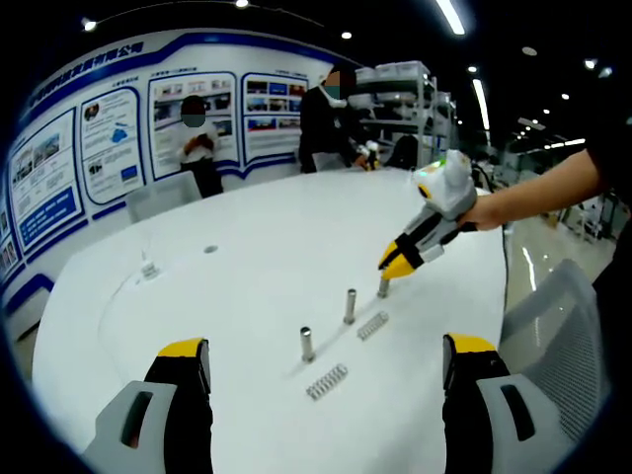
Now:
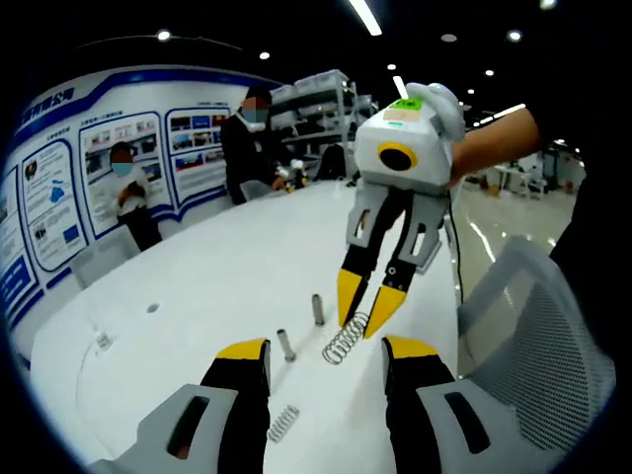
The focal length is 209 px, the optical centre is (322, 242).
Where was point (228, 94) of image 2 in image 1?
[308, 66]
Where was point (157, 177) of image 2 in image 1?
[227, 133]
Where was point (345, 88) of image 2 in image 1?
[425, 81]
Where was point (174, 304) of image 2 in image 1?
[234, 250]
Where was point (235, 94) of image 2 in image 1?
[315, 67]
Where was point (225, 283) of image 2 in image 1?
[291, 241]
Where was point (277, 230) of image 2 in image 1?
[347, 204]
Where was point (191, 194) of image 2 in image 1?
[259, 155]
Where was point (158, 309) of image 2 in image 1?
[215, 251]
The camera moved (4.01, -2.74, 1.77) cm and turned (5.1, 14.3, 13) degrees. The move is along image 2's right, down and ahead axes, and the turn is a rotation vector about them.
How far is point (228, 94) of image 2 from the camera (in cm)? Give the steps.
In image 1: (308, 66)
Lens distortion: too large to triangulate
Estimated depth ≈ 207.9 cm
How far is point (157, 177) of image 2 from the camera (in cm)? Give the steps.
In image 1: (227, 133)
Lens distortion: too large to triangulate
Estimated depth ≈ 156.7 cm
